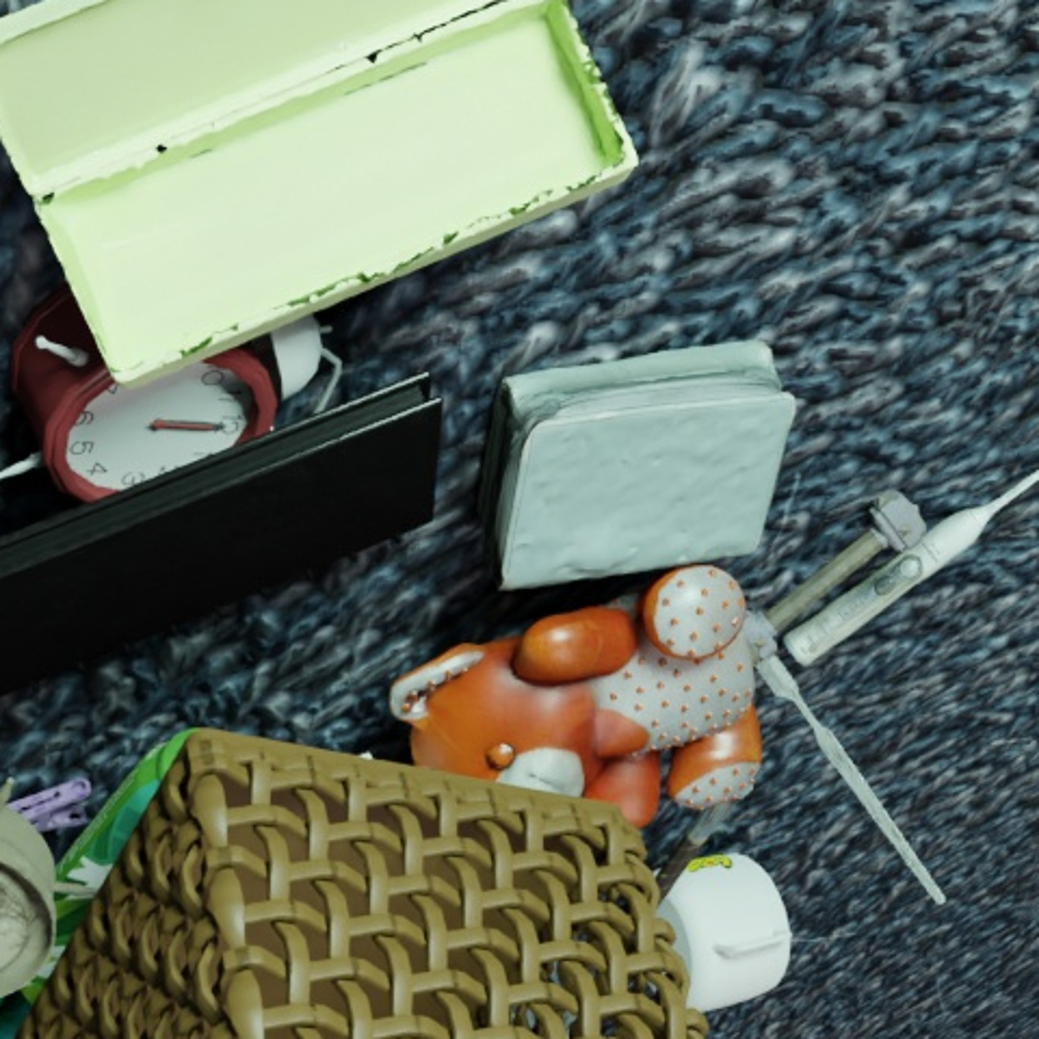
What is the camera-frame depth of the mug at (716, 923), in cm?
124.7
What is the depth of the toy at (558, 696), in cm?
94.9
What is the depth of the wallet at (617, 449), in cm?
85.1
